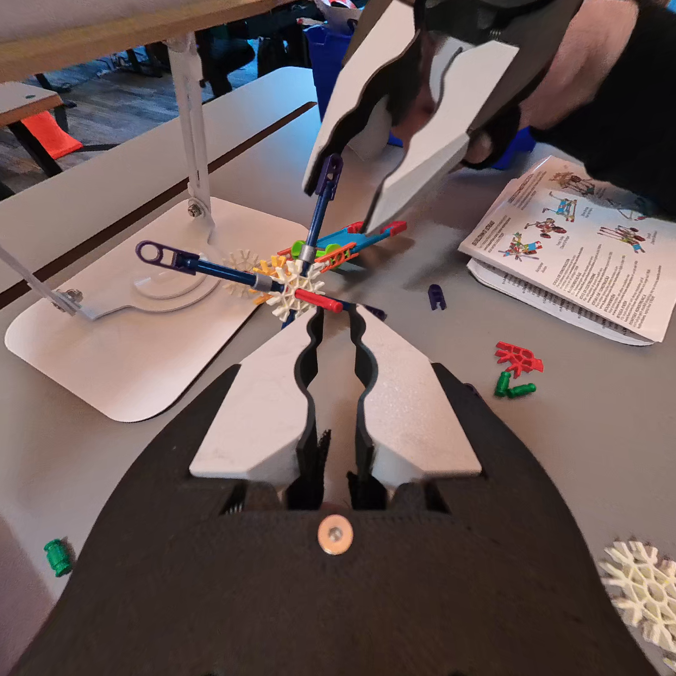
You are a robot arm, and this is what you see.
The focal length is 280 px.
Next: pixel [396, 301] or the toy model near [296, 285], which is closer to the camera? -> the toy model near [296, 285]
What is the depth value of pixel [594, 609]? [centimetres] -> 4.4 cm
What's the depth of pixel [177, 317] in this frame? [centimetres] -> 22.6 cm
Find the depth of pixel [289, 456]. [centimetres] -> 6.8 cm
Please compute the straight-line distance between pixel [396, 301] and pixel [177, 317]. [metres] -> 0.177 m
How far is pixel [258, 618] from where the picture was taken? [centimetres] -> 4.0 cm
